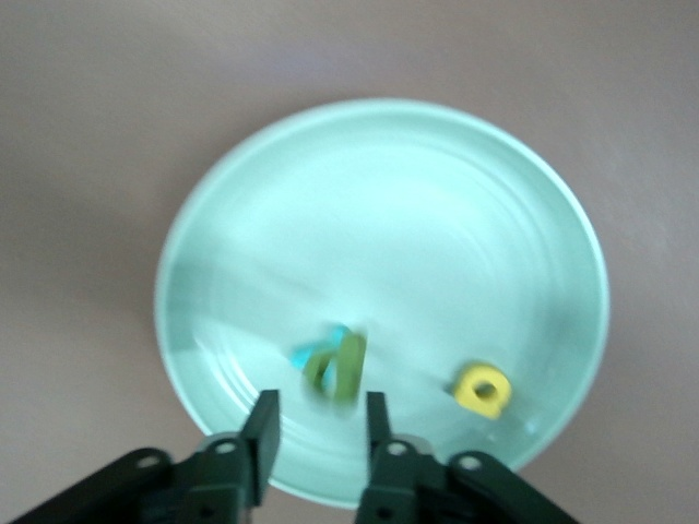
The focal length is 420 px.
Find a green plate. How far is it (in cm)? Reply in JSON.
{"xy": [397, 221], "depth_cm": 19.2}
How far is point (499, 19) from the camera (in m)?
0.172
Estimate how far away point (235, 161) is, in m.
0.165
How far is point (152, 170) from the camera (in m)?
0.191
